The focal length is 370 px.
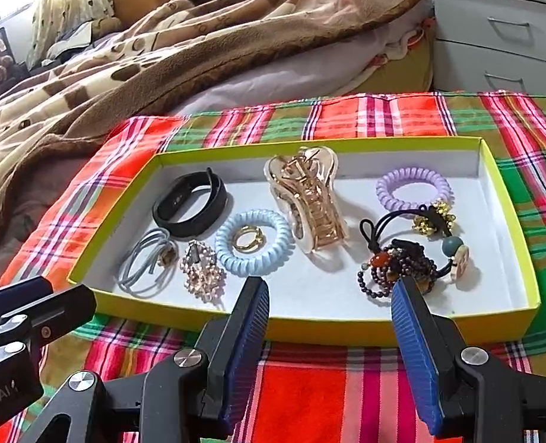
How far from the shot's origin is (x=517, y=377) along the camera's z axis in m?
0.06

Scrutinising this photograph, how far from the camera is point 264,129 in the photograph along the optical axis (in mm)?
363

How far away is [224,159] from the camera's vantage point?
0.993ft

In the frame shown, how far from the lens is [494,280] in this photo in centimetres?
18.2

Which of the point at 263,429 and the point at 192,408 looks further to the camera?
the point at 263,429

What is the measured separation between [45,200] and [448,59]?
91.7 centimetres

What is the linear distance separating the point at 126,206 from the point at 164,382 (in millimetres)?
235

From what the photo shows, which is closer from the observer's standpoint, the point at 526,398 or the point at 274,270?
the point at 526,398

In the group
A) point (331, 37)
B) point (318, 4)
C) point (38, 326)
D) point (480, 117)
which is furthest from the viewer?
point (318, 4)

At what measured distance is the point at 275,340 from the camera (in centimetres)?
18.9

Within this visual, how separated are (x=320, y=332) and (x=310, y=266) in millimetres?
59

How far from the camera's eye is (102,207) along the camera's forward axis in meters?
0.34

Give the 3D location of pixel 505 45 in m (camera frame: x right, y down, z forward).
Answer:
(0.521, -0.400, 0.638)

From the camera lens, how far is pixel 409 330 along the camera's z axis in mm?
92

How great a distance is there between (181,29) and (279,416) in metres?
1.08

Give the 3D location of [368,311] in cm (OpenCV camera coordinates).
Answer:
(5.1, 5.0, 19.2)

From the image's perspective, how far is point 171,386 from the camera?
7.2 cm

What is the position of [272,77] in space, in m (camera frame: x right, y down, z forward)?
(-0.005, -0.244, 0.592)

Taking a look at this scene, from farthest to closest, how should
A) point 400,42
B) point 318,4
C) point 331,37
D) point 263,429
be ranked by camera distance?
point 318,4 → point 400,42 → point 331,37 → point 263,429

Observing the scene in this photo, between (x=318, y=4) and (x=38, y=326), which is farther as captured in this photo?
(x=318, y=4)

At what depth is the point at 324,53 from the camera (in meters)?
0.62

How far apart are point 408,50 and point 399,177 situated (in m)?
0.69

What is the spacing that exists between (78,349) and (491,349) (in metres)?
0.25
